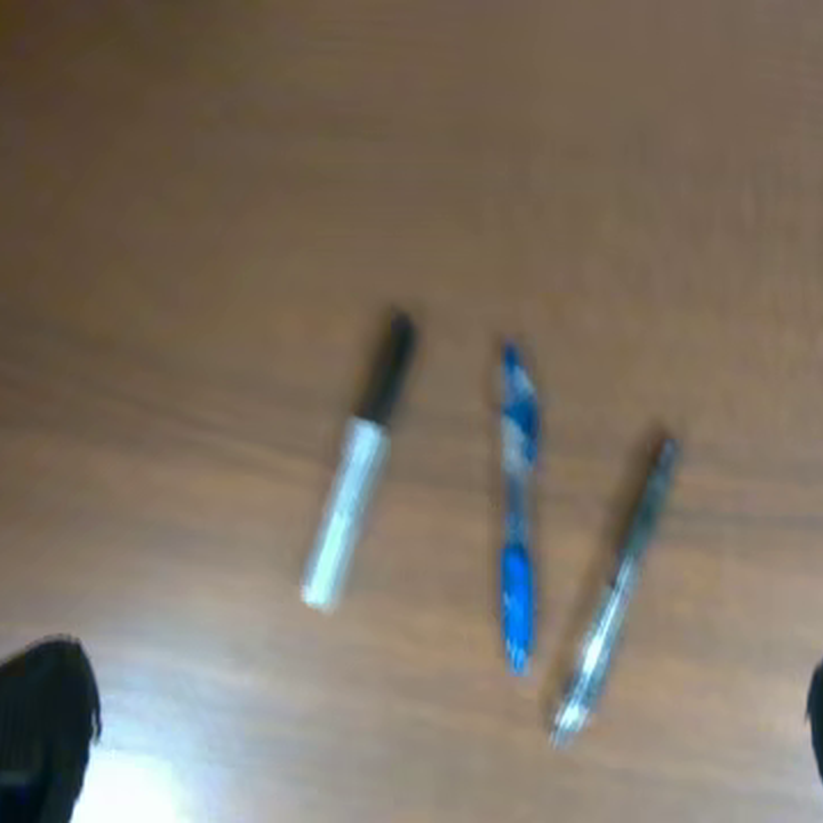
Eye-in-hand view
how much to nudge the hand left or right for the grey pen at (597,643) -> 5.6 cm right
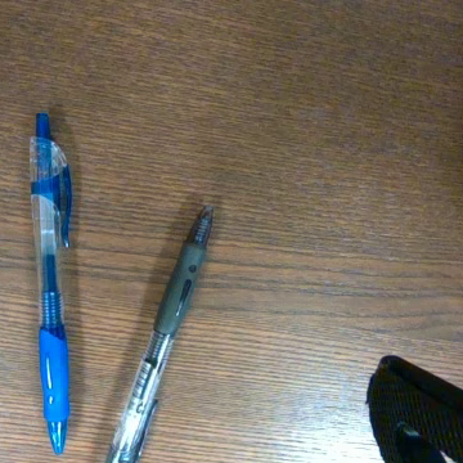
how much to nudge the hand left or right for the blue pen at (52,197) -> 4.9 cm left
